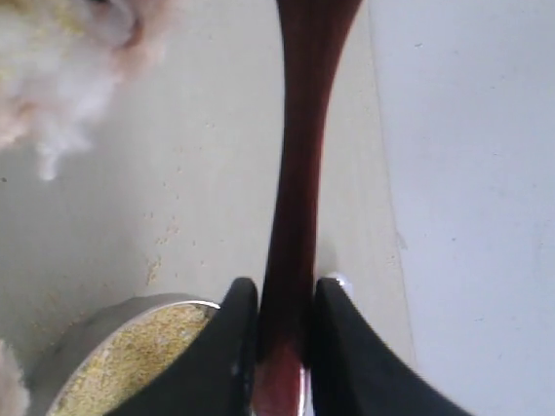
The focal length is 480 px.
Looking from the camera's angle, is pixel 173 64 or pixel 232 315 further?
pixel 173 64

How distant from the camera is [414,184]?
0.514 meters

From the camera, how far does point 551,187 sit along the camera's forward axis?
1.390 feet

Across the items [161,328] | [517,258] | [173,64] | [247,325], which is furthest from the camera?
[517,258]

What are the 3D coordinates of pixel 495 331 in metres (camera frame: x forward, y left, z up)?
(0.537, -0.240, -0.136)

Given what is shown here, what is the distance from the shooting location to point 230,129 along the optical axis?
33.9cm

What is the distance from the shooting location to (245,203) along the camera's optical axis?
1.177 feet

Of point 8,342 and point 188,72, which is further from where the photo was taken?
point 188,72

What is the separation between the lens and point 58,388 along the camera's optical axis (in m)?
0.205

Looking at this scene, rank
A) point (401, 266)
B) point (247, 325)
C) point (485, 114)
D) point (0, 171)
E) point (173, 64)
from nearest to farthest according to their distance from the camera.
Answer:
point (247, 325)
point (0, 171)
point (173, 64)
point (485, 114)
point (401, 266)

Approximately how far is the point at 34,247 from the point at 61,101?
15.0 cm

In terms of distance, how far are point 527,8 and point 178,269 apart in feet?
1.086

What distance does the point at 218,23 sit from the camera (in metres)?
0.318

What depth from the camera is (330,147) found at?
43.6 cm

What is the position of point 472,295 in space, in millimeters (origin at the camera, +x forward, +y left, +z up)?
(533, -215, -96)

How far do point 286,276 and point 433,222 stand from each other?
447 mm

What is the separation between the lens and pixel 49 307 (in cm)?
25.6

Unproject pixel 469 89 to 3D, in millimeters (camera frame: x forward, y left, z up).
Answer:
(430, -174, 108)

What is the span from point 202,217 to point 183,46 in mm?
112

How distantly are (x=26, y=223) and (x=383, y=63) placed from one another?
1.174 ft

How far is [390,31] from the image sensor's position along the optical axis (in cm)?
45.3

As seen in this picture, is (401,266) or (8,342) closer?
(8,342)

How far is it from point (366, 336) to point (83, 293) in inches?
8.61
